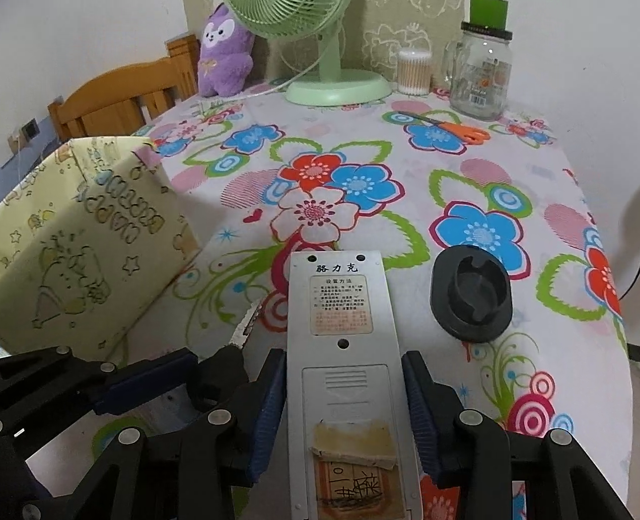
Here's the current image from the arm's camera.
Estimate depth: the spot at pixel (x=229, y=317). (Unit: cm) approximately 18.8 centimetres
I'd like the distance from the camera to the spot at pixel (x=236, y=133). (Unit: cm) approximately 38.3 centimetres
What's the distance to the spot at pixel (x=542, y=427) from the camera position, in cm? approximately 11.5 centimetres
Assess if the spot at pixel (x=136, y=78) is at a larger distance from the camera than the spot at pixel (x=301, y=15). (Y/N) Y
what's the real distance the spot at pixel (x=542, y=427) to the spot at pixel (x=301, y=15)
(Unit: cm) approximately 47.0 centimetres
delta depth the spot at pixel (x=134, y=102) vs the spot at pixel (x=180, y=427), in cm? approximately 59.5 centimetres
